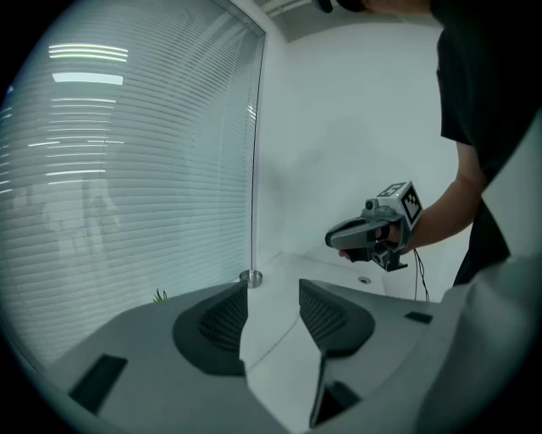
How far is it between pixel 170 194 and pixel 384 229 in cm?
50.8

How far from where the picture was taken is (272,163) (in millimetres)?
664

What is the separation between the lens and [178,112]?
27.7 cm

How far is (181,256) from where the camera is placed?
0.356 m

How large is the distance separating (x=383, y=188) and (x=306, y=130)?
52.7 cm

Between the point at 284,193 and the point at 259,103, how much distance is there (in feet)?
1.716

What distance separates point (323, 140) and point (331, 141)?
4.5 centimetres

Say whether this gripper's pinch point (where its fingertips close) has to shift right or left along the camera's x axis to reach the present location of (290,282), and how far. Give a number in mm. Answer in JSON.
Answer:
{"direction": "right", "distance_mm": 71}

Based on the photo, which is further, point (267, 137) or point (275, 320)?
point (267, 137)

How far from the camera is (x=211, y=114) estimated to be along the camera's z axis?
0.370 meters

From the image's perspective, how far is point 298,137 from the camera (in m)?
0.698

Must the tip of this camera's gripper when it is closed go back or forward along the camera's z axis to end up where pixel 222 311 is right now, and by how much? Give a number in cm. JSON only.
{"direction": "back", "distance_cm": 5.1}

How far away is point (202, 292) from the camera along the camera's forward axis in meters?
0.065

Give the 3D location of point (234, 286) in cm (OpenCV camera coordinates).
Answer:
(-2.7, 5.0, 8.3)

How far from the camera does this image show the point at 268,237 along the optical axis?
27.51 inches

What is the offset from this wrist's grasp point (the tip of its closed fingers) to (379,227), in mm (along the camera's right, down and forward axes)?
(158, -37, 53)

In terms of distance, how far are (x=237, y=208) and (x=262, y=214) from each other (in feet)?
0.471

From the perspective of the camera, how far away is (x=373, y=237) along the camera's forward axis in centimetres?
16.3

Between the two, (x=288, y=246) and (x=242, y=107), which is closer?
(x=242, y=107)

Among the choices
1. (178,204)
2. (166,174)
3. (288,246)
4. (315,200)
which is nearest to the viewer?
(166,174)

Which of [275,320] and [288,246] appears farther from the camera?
[288,246]

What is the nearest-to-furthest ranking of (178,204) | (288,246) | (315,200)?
(178,204), (315,200), (288,246)

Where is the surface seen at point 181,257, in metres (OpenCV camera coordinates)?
(-0.295, 0.132, 0.355)

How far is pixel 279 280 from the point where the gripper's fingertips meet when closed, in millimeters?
491

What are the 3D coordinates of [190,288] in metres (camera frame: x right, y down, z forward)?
(-0.294, 0.258, 0.376)

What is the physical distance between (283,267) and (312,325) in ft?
2.014

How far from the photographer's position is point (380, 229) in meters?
0.164
